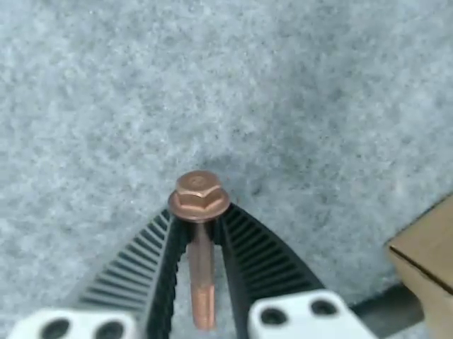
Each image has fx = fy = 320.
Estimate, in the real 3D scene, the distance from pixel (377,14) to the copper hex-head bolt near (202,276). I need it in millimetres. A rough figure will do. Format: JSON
{"estimate_mm": 128}
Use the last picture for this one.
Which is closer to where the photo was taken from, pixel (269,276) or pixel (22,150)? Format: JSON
{"estimate": "pixel (269,276)"}
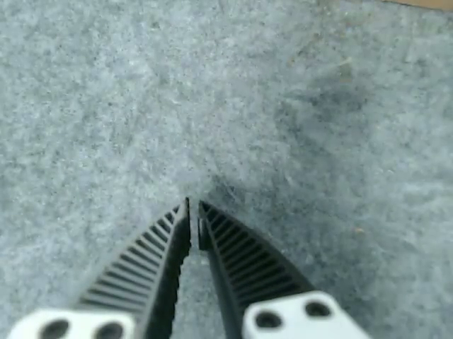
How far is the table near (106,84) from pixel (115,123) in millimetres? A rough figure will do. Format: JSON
{"estimate_mm": 21}
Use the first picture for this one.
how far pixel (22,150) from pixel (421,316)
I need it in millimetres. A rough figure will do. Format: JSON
{"estimate_mm": 190}
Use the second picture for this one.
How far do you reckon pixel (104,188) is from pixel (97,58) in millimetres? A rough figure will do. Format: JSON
{"estimate_mm": 66}
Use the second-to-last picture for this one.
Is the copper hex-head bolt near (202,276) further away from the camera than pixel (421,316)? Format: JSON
{"estimate": false}
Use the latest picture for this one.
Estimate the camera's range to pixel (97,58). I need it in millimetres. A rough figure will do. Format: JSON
{"estimate_mm": 158}
